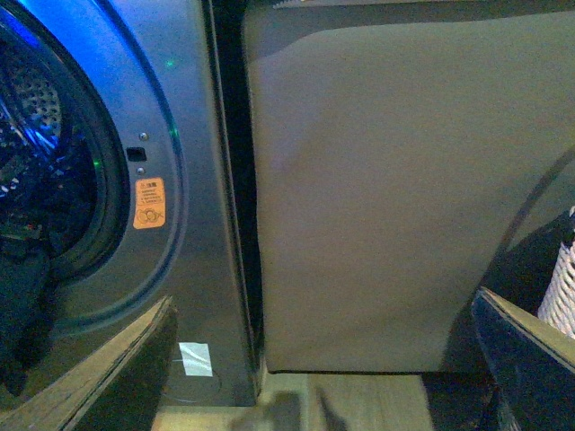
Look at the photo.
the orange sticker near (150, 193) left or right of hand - Left.
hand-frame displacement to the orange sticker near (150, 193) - Left: 162 millimetres, down: 104 millimetres and forward: 282 millimetres.
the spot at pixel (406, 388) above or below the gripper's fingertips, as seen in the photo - Below.
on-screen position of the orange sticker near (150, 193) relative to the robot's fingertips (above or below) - Above.
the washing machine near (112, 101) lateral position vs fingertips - Left: 178 millimetres.
